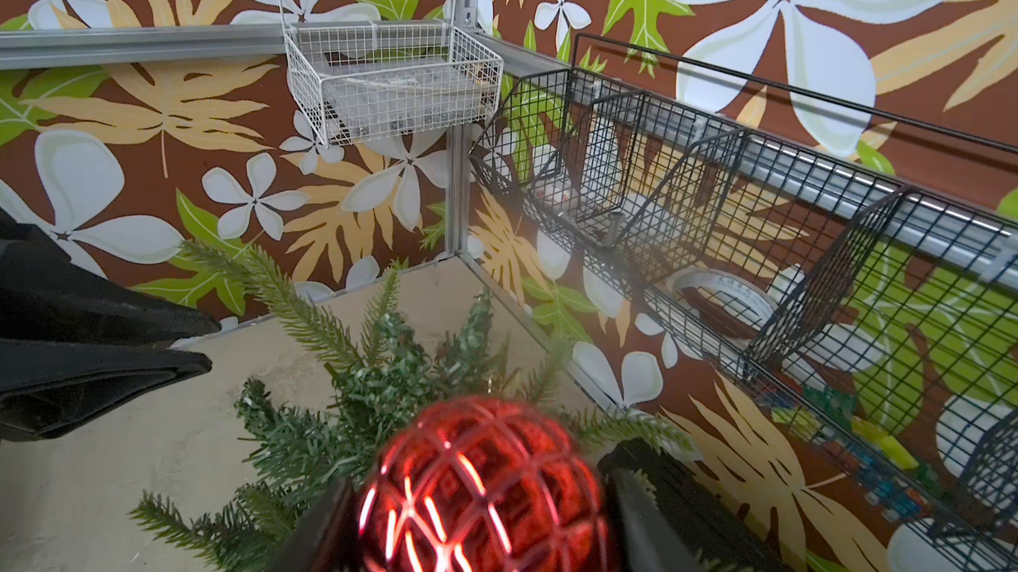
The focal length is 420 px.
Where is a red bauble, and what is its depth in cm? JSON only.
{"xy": [488, 550], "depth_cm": 6.5}
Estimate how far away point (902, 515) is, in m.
0.235
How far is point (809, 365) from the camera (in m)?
0.391
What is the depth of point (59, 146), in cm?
49.8
